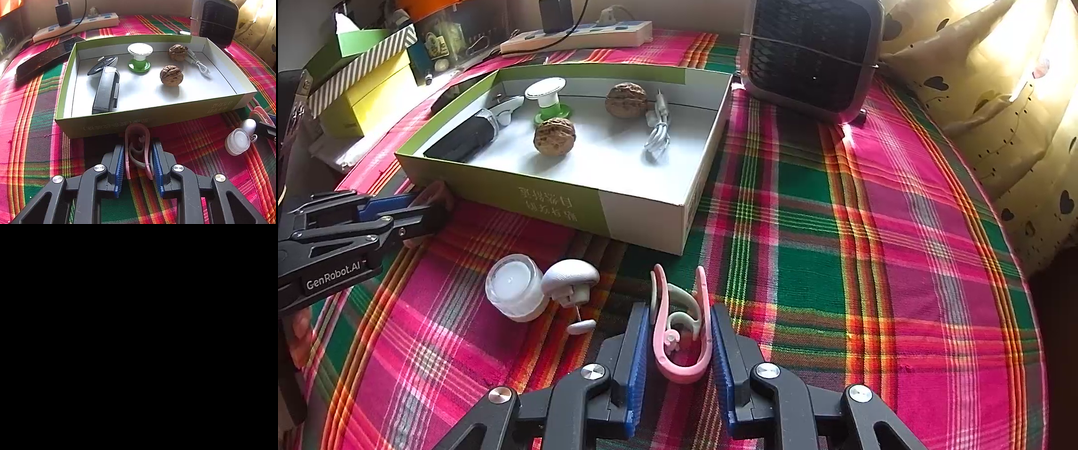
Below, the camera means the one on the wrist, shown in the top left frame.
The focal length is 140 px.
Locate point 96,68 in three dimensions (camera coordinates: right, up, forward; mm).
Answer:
(-55, 57, 172)

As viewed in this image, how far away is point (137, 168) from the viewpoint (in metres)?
0.12

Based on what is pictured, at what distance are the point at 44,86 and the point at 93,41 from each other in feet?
0.34

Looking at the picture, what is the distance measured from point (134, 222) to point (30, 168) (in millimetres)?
116

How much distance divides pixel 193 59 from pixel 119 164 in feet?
0.68

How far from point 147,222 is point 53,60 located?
270mm

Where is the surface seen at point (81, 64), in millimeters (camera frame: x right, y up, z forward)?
(-91, 76, 202)

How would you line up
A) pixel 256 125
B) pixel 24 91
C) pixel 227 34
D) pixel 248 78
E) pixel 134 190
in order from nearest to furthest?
pixel 134 190
pixel 256 125
pixel 24 91
pixel 248 78
pixel 227 34

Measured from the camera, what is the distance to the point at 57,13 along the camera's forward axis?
0.26 m

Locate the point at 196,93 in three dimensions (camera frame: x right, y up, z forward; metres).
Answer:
(0.079, 0.025, 0.176)

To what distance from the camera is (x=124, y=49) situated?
0.21 metres

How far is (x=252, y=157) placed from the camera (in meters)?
0.12

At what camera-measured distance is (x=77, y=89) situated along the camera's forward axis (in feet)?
0.56

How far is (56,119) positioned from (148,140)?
80mm

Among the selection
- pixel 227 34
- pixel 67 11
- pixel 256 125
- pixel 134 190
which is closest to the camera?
pixel 134 190

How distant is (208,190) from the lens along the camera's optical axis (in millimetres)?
64

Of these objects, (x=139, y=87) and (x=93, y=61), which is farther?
(x=93, y=61)

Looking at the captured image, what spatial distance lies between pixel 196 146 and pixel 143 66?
0.13m

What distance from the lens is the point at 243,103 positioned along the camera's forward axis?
0.497ft

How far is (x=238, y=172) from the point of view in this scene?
11.1 centimetres

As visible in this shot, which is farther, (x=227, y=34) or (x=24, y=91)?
(x=227, y=34)

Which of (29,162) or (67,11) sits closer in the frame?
(29,162)

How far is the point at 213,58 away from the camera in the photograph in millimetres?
216
